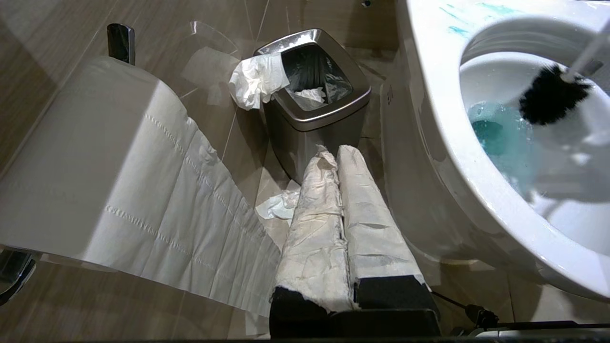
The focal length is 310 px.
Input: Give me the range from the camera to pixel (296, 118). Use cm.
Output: Pixel (296, 118) sits about 55 centimetres away.
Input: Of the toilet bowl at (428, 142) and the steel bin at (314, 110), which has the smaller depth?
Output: The toilet bowl, I think.
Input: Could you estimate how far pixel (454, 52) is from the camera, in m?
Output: It's roughly 0.45 metres from the lens.
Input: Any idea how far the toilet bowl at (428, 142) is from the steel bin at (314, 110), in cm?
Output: Just about 22 centimetres.
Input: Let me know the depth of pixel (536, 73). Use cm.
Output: About 54 centimetres from the camera.
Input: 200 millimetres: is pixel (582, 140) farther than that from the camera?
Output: yes
